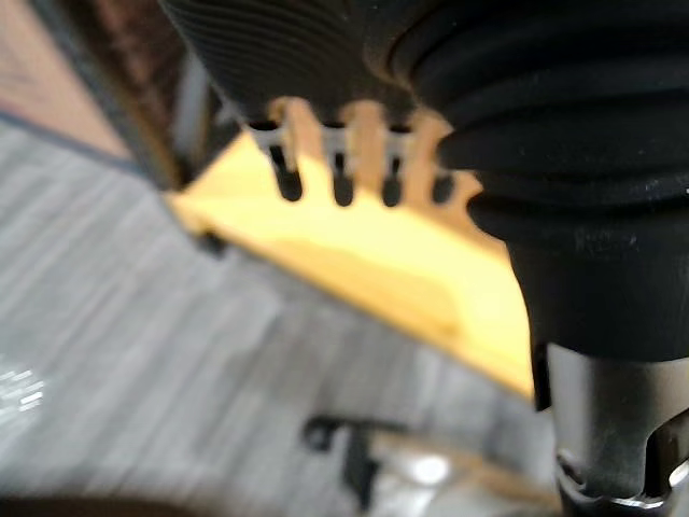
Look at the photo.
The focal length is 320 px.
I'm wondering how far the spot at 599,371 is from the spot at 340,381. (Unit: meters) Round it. 0.53 m
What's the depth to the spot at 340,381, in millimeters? 565 mm
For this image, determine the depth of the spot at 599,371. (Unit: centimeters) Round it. 8 cm
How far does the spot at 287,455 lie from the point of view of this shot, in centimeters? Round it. 51 cm
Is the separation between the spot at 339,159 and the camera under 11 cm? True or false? false
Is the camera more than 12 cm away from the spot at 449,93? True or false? false
